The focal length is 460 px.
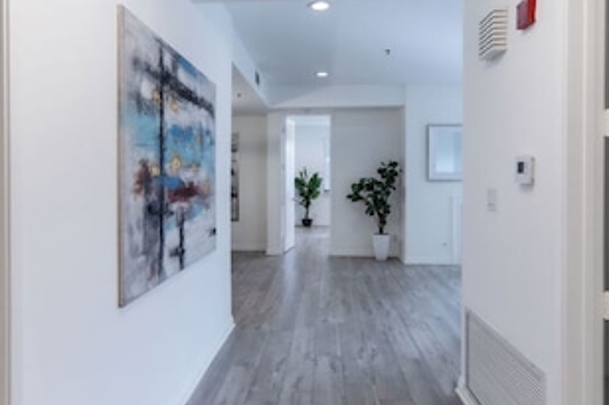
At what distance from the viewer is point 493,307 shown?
7.22 ft

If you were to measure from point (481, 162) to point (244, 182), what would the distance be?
5980mm

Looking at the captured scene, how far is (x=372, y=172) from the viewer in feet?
24.6

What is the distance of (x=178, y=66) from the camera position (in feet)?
7.98

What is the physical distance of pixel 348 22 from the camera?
3995 mm

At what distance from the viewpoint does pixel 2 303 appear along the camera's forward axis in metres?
1.19

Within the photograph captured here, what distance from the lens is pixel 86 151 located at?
5.16ft

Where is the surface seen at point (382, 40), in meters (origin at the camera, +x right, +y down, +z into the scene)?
(0.81, -1.67, 4.55)

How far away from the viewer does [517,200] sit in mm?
1922

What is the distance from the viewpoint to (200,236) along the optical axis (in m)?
2.86

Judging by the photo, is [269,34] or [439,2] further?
[269,34]

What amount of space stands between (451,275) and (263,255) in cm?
301

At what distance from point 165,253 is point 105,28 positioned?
3.49 feet

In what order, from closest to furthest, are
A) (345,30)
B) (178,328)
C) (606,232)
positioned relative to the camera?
(606,232)
(178,328)
(345,30)

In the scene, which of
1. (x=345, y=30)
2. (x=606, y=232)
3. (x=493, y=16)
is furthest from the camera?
(x=345, y=30)

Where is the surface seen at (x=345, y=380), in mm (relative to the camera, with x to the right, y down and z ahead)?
(263, 1085, 2923)

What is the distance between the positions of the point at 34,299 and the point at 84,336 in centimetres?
33

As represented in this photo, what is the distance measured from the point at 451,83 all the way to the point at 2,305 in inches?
252

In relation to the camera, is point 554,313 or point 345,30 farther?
point 345,30

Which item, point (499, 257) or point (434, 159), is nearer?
point (499, 257)

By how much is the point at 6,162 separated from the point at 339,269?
5.48 meters

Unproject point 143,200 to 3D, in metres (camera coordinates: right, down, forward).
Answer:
(-0.69, -0.02, 2.03)

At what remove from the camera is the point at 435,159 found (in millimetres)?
6617
